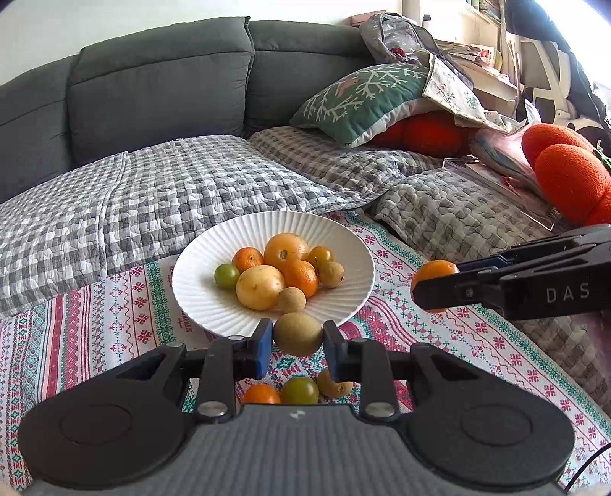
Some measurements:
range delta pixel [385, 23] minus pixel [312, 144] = 10.0 cm
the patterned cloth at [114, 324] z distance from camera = 26.1 cm
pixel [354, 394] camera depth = 21.7 cm
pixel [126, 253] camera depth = 33.3 cm
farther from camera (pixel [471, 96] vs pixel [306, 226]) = pixel [471, 96]
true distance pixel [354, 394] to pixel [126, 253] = 32.4 cm
